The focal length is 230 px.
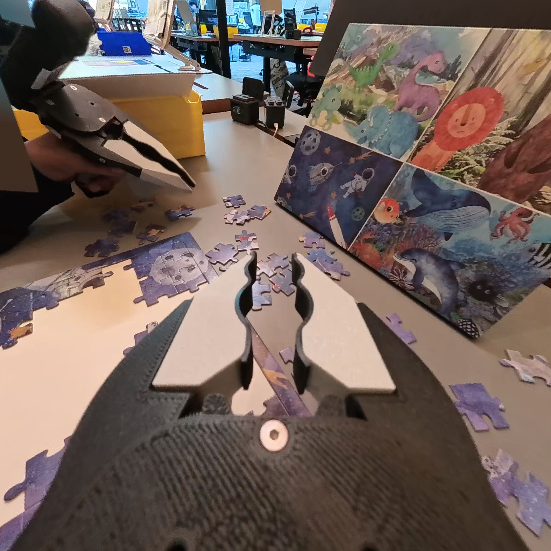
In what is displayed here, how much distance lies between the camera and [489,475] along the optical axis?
0.151 meters

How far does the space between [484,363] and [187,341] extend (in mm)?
252

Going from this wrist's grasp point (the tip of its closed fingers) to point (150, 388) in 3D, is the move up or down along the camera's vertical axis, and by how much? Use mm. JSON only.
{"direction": "down", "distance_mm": 45}

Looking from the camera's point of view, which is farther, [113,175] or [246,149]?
[246,149]

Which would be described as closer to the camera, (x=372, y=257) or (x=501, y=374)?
(x=501, y=374)

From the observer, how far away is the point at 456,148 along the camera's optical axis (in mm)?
214

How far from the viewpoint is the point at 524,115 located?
18.4cm

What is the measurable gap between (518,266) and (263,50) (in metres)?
3.045

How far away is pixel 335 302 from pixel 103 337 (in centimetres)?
21.7

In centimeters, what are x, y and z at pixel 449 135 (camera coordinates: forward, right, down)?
(21.7, 16.3, -13.1)

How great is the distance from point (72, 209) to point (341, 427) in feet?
1.449

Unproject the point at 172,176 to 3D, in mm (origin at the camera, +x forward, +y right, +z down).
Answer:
(295, -132, -127)

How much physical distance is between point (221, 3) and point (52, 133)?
4.923ft

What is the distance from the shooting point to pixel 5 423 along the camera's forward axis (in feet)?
0.532

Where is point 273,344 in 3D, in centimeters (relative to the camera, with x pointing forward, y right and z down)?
(20.8, -0.2, 6.2)

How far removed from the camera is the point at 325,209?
307mm

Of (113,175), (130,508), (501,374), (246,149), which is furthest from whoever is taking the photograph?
(246,149)

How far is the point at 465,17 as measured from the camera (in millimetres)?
215

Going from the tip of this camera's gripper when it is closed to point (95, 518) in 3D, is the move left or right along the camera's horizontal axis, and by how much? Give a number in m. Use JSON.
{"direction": "left", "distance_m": 0.031}

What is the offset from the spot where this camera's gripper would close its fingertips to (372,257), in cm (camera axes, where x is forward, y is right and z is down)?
(11.8, 11.4, -0.7)

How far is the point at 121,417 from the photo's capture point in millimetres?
56

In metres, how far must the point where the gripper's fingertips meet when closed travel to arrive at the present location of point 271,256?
0.132

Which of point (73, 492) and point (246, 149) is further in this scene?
point (246, 149)

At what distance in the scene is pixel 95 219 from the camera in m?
0.326

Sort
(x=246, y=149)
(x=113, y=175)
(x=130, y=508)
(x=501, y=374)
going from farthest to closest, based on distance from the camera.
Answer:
(x=246, y=149) → (x=113, y=175) → (x=501, y=374) → (x=130, y=508)

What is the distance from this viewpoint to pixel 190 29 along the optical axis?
344.9 cm

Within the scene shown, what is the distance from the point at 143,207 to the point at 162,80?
7.26 inches
